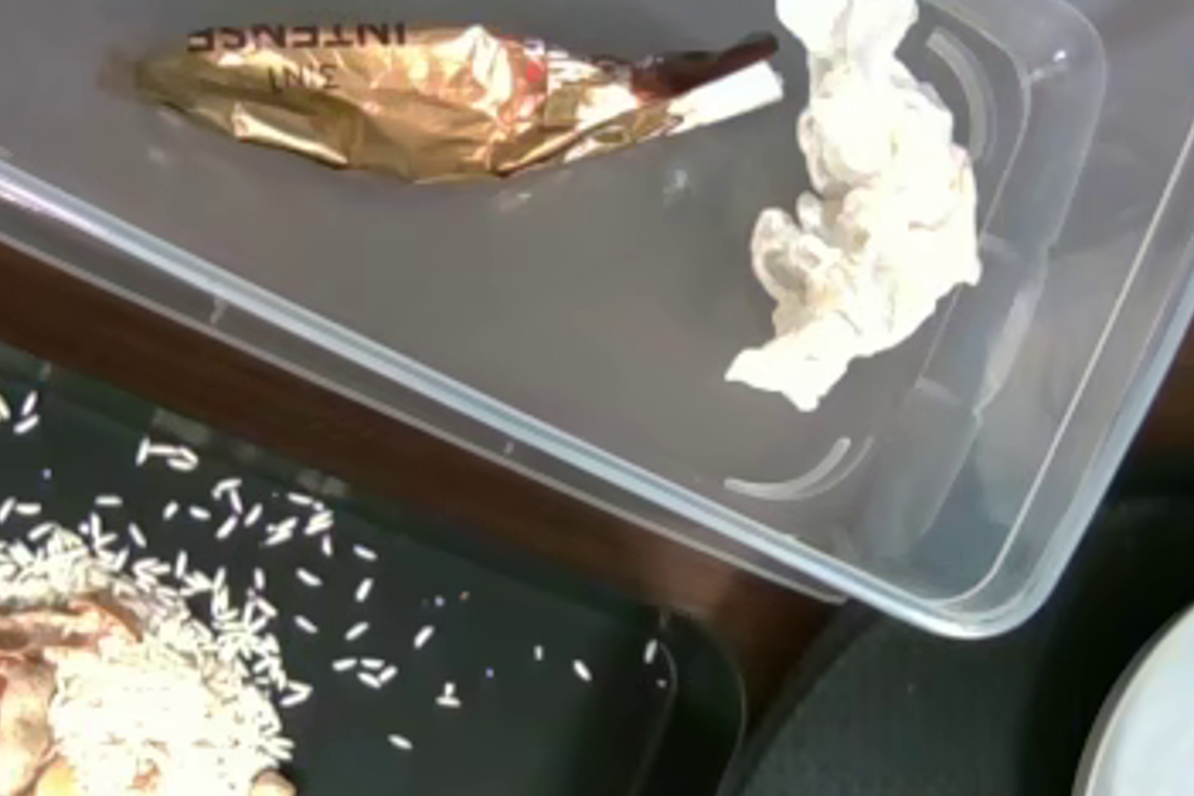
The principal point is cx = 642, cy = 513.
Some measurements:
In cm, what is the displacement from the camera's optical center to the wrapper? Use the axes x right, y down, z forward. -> [-5.3, -10.3, 27.8]
